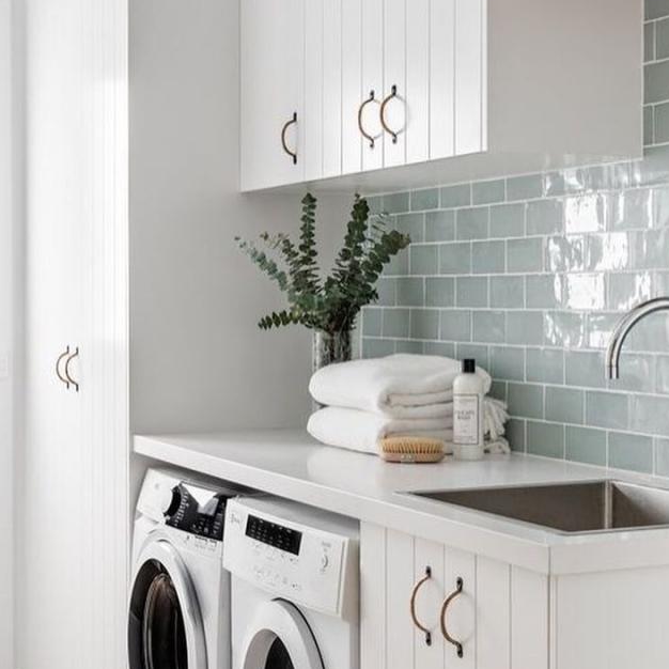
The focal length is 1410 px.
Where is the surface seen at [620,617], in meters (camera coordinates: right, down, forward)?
(0.39, 0.38, 1.89)

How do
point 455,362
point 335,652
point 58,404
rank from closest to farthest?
point 335,652
point 455,362
point 58,404

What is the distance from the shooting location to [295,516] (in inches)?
105

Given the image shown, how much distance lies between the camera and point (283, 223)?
364 cm

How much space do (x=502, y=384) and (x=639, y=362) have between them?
19.6 inches

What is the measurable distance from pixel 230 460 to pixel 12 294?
5.24ft

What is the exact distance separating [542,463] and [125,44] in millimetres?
1464

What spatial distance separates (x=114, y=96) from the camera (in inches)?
139

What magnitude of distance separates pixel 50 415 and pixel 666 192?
2.08 metres

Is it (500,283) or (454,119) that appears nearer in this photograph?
(454,119)

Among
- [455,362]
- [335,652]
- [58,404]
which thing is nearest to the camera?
[335,652]

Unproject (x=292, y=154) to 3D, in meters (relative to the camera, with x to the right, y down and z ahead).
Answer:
(-0.10, -0.41, 3.26)

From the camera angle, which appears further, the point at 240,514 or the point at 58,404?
the point at 58,404

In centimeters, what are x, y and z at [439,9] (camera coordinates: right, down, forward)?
(19, -60, 261)

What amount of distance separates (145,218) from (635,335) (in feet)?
4.35

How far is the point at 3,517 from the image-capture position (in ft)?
14.1

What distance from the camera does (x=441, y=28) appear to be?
2603mm

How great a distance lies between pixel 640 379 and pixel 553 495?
31 cm

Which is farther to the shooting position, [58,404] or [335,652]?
[58,404]

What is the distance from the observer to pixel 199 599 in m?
3.02

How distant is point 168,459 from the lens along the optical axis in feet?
10.6

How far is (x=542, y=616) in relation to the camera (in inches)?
73.3

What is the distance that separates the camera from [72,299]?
3866mm
